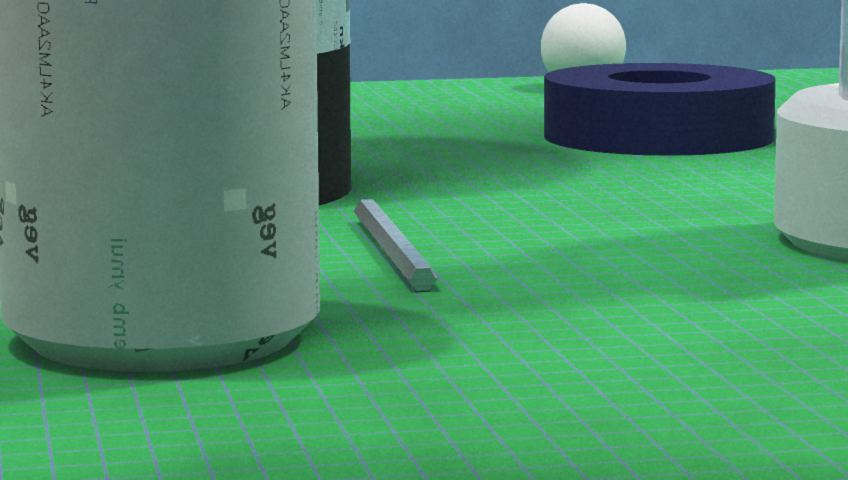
the ball @ (582, 38) camera depth ... 80.7 centimetres.
lens-to-point (69, 308) distance ... 42.6 centimetres.
depth of point (630, 56) ... 120.1 centimetres.
point (414, 99) camera range ... 80.0 centimetres.
depth of point (211, 96) ... 41.8 centimetres.
real distance point (197, 361) to the ball @ (582, 38) ... 40.1 centimetres.
point (414, 99) → point (211, 96) length ... 38.4 centimetres.
